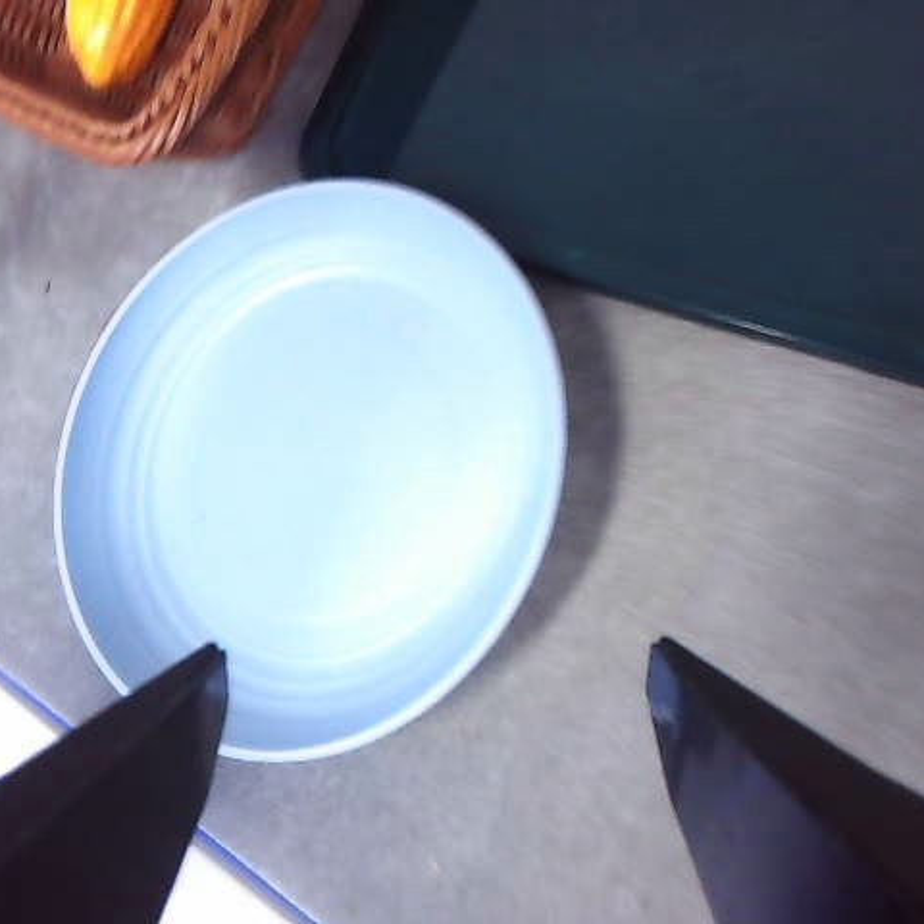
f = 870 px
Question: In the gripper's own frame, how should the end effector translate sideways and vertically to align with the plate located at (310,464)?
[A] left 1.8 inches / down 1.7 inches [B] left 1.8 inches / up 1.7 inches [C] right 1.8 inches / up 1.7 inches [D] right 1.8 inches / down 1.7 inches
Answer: [A] left 1.8 inches / down 1.7 inches

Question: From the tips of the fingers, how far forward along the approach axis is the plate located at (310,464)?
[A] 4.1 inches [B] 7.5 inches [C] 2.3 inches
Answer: [B] 7.5 inches

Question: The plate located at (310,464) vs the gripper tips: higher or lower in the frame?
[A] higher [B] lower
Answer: [A] higher

